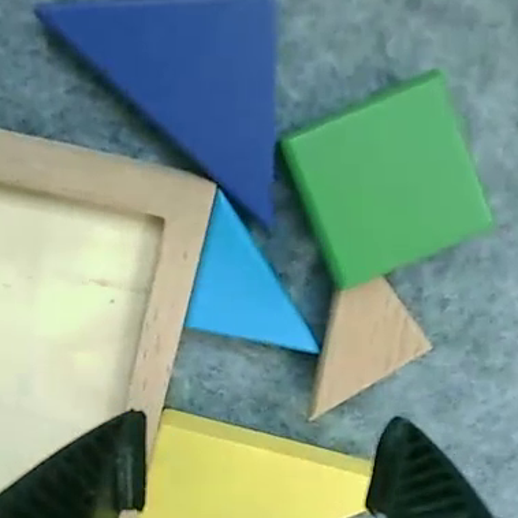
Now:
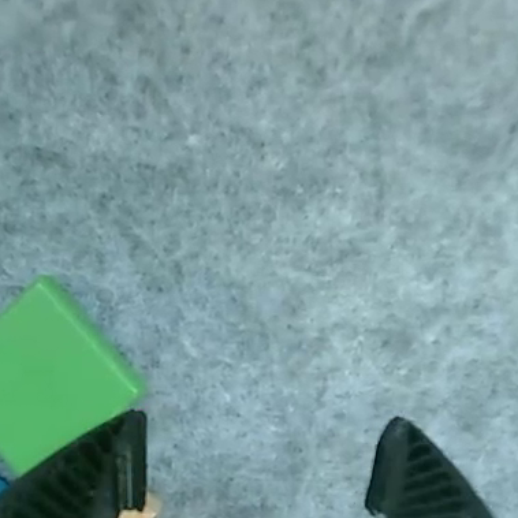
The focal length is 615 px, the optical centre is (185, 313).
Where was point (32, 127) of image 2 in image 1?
out of view
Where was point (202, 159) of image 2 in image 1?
out of view
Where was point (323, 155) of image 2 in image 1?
out of view
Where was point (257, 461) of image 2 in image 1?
out of view
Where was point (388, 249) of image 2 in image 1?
out of view
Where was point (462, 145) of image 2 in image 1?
out of view
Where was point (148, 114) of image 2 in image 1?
out of view
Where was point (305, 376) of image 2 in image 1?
out of view
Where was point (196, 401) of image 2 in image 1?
[498, 254]
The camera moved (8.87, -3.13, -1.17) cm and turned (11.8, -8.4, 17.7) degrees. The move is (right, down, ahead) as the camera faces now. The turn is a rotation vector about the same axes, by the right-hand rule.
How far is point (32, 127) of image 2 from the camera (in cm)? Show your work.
In image 1: out of view, so can't triangulate
Depth by eye ≈ 13.8 cm
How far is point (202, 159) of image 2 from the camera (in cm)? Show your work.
In image 1: out of view, so can't triangulate
Depth by eye ≈ 13.6 cm
